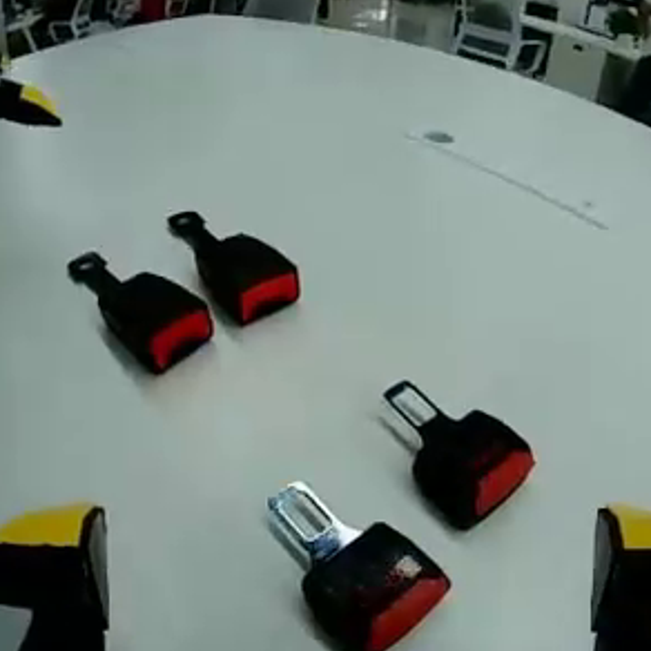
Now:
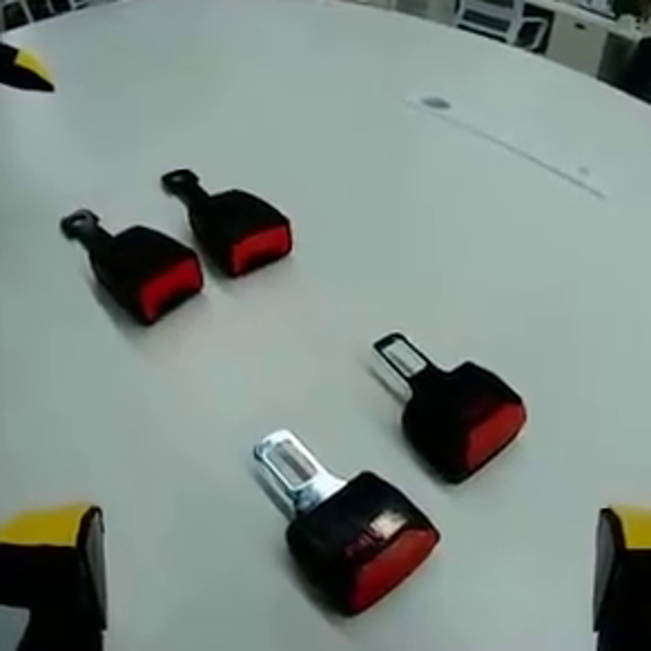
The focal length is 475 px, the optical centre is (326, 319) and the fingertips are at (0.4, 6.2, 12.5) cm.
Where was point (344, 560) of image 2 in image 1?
[359, 609]
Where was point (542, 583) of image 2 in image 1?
[548, 624]
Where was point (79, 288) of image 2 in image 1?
[88, 334]
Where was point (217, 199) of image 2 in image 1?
[224, 244]
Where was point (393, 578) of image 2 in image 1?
[406, 624]
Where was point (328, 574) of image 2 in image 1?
[342, 624]
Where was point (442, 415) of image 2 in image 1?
[451, 464]
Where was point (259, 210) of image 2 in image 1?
[267, 256]
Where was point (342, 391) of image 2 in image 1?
[353, 441]
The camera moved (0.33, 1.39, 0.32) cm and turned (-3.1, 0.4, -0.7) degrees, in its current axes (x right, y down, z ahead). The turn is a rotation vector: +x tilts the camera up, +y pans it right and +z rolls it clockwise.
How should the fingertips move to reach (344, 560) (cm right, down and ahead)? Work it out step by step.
Match in image 1: (359, 609)
Lens distortion: too large to triangulate
Depth by eye ≈ 16.7 cm
Right of the camera ≈ 0.7 cm
Down from the camera ≈ 9.3 cm
From the fingertips = (right, down, depth) − fingertips = (0.7, 9.3, 16.7) − (0.4, 6.2, 12.5) = (0.3, 3.1, 4.2) cm
Between the fingers? no
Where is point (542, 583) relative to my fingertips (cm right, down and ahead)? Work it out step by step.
Match in image 1: (548, 624)
Lens distortion: too large to triangulate
Depth by eye ≈ 18.0 cm
Right of the camera ≈ 10.1 cm
Down from the camera ≈ 12.3 cm
From the fingertips = (right, down, depth) − fingertips = (10.1, 12.3, 18.0) − (0.4, 6.2, 12.5) = (9.7, 6.1, 5.5) cm
Between the fingers? no
